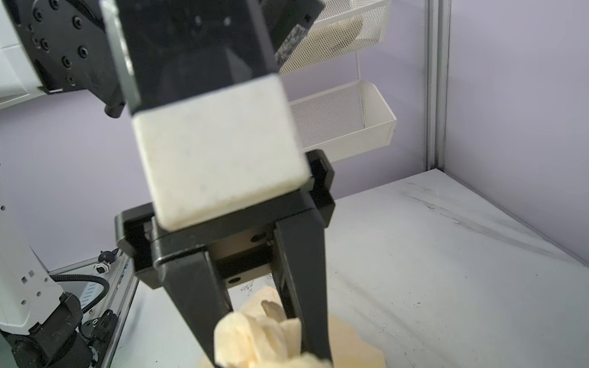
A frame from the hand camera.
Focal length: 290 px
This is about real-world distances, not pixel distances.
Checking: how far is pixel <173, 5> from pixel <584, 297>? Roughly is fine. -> 54 cm
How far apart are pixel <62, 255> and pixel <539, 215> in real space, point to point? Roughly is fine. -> 100 cm
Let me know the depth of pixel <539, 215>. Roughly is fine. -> 53 cm
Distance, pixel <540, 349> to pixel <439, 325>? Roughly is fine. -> 10 cm
